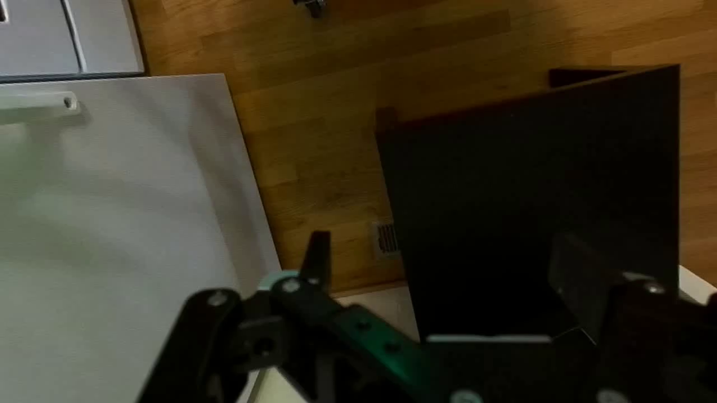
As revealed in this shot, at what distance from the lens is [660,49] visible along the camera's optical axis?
0.86 m

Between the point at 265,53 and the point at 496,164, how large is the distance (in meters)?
0.59

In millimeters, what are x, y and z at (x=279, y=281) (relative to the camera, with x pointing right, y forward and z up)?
(-24, 117, -22)

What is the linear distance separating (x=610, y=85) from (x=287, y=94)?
2.088ft

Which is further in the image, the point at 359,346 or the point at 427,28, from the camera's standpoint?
the point at 427,28

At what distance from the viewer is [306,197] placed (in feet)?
3.30

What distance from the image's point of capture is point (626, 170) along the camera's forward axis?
1.837ft

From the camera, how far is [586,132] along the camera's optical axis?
0.54 m

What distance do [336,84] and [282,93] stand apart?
0.12m

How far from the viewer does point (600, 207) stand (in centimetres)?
58.0

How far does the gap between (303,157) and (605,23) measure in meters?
0.70

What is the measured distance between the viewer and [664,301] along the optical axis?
110mm

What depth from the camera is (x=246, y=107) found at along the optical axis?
0.94 meters

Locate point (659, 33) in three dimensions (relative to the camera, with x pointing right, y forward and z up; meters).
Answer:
(0.611, 0.847, 0.349)

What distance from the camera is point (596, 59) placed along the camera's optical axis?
2.852 feet

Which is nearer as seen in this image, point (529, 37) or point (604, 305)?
point (604, 305)

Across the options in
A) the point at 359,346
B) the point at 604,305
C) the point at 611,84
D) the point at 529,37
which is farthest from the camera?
the point at 529,37

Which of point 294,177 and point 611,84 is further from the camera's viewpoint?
point 294,177

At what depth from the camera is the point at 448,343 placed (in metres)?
0.10

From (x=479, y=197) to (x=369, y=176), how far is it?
16.88 inches

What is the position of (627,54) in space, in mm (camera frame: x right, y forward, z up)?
(556, 862, 313)

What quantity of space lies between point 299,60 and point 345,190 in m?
0.31

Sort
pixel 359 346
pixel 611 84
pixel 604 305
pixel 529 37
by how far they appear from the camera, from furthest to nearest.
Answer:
pixel 529 37
pixel 611 84
pixel 604 305
pixel 359 346
